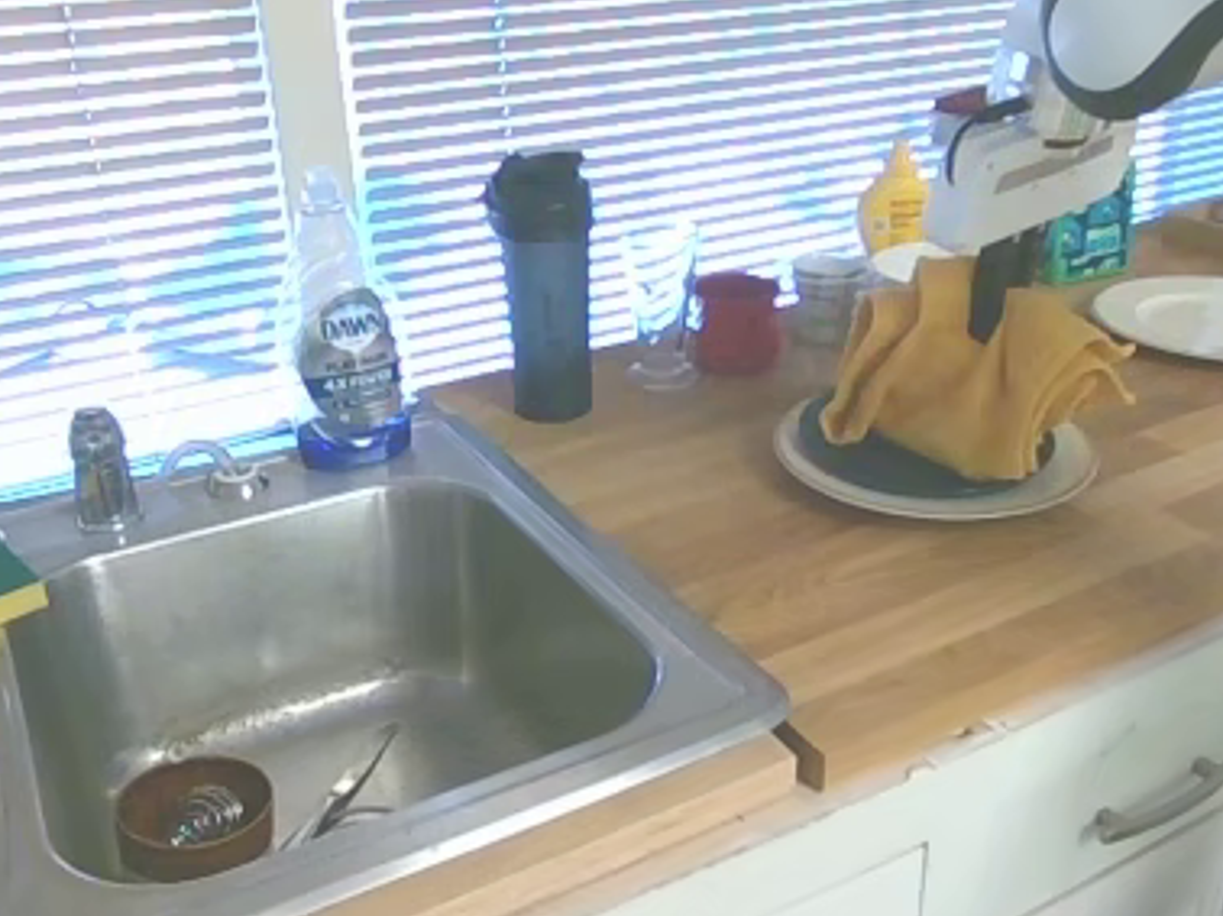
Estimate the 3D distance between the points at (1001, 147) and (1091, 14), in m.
0.142
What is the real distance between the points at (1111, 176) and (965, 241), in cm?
16.7
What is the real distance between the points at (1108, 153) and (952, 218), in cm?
16.2
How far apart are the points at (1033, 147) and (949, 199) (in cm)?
6.8
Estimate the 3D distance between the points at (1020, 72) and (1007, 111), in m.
0.027
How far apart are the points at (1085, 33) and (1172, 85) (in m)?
0.055
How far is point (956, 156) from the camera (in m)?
0.831
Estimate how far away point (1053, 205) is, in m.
0.910
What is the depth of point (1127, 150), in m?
0.937
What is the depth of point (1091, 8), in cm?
69.6
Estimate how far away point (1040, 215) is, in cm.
90.6
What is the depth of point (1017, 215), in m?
0.886
